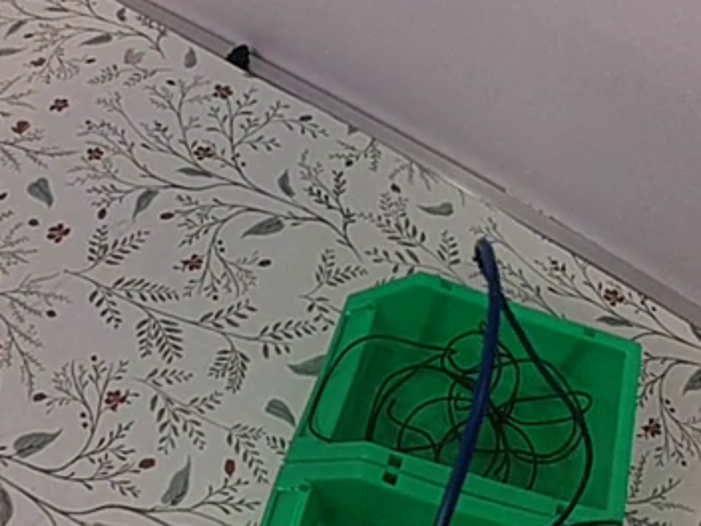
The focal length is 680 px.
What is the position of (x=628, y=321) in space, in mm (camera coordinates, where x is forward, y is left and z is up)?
(481, -209, -45)

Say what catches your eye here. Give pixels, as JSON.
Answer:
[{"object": "blue cable", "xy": [476, 419]}]

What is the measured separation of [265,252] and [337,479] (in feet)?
0.66

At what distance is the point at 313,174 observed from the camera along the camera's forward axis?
532mm

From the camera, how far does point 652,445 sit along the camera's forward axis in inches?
16.63

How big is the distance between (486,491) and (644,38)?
301 millimetres

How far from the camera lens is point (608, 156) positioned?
48.2 cm

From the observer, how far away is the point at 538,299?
485 mm

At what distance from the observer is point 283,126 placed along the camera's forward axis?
0.56 m

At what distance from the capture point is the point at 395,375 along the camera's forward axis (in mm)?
425

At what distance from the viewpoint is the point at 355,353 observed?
396mm

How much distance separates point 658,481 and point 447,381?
161 millimetres

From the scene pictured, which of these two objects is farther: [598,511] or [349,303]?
[349,303]

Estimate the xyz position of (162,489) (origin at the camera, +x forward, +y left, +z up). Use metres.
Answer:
(0.376, 0.112, -0.133)

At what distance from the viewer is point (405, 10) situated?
500 millimetres

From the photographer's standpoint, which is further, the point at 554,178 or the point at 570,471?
the point at 554,178

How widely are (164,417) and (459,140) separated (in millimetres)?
326

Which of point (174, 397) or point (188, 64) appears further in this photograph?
point (188, 64)
